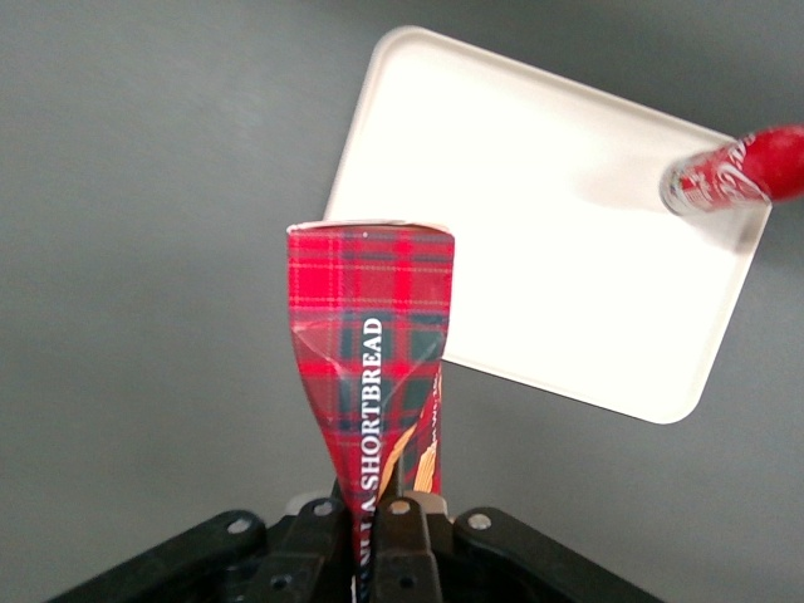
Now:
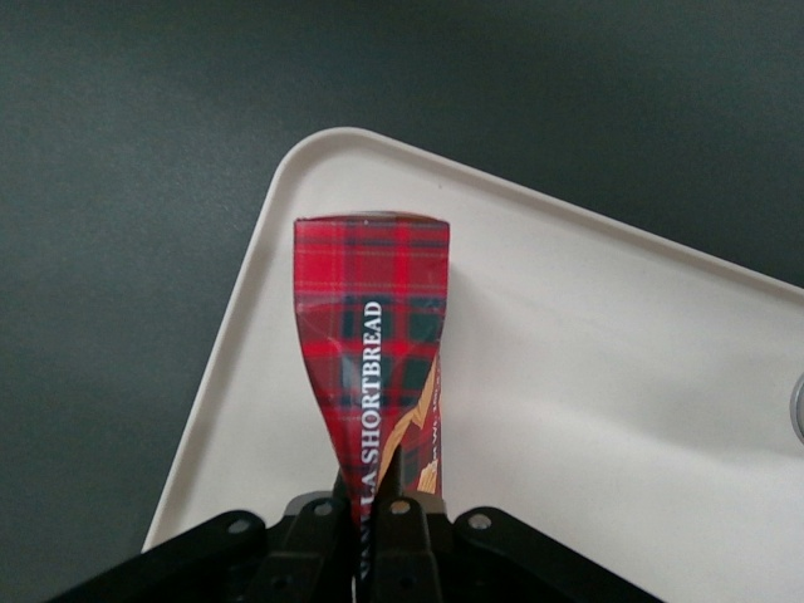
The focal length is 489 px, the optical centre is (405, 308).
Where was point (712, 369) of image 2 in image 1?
[613, 166]
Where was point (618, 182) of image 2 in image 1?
[563, 58]
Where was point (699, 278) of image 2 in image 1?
[608, 114]
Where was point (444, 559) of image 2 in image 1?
on the gripper
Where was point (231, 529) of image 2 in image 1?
on the gripper
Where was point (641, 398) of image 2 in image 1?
[572, 182]
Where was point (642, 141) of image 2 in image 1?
[578, 33]
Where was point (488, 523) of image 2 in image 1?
on the gripper
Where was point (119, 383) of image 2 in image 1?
[296, 172]
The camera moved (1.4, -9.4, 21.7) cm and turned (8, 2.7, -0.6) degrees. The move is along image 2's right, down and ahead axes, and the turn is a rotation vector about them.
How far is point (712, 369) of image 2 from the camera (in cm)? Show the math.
In image 1: (613, 166)
Lens distortion: small
Without the rotation = (613, 166) rotated by (-8, -2.7, 0.6) degrees = (582, 241)
Parallax in x = 582 - 712 = -130 px
Pixels from centre = 582 - 405 = 177 px
Depth = (focal length * move right - pixels from centre * move ahead) / parallax = (489 * 1.4 - 177 * 21.7) / (-130) = (684.6 - 3840.9) / (-130) = -3156.3 / (-130) = 24.3 cm
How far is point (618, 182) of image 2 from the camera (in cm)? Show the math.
In image 1: (563, 58)
Lens distortion: small
Without the rotation = (563, 58) rotated by (-8, -2.7, 0.6) degrees = (532, 143)
Parallax in x = 532 - 618 = -86 px
Pixels from centre = 532 - 405 = 127 px
Depth = (focal length * move right - pixels from centre * move ahead) / parallax = (489 * 1.4 - 127 * 21.7) / (-86) = (684.6 - 2755.9) / (-86) = -2071.3 / (-86) = 24.1 cm
